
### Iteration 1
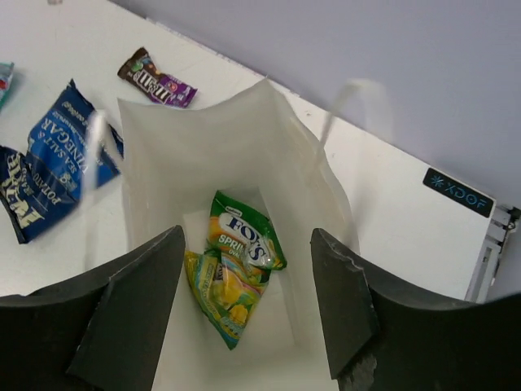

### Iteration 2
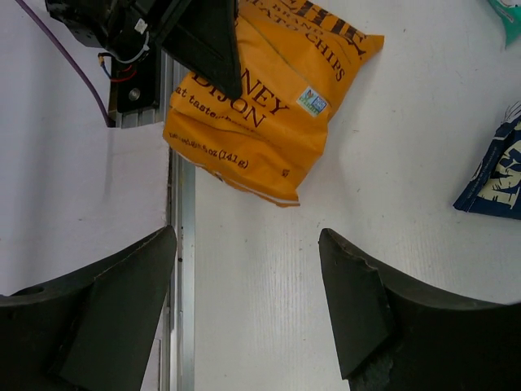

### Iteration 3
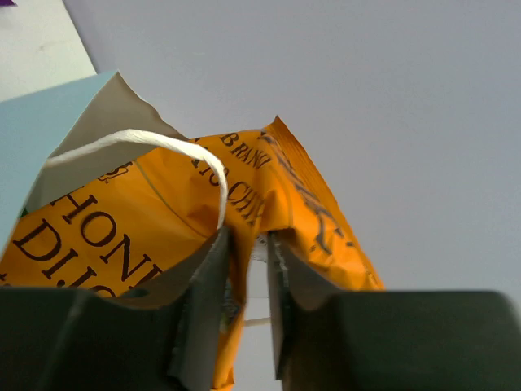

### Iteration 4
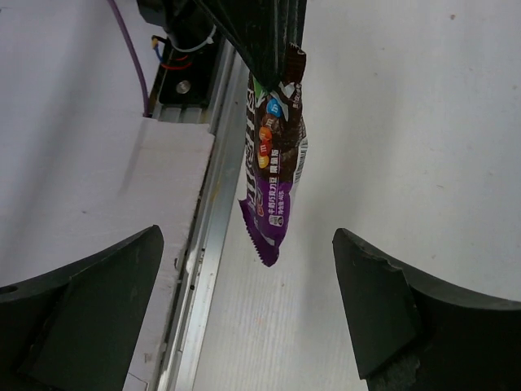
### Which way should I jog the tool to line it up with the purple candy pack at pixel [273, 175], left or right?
right


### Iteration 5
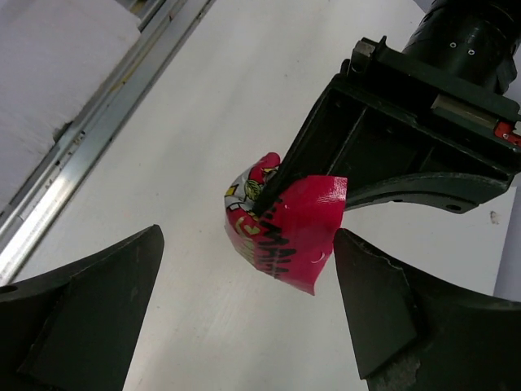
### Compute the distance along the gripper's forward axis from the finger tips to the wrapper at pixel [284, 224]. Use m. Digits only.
0.007

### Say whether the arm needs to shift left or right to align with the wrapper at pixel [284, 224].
right

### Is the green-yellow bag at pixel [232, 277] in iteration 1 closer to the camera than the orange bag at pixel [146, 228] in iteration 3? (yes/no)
No.

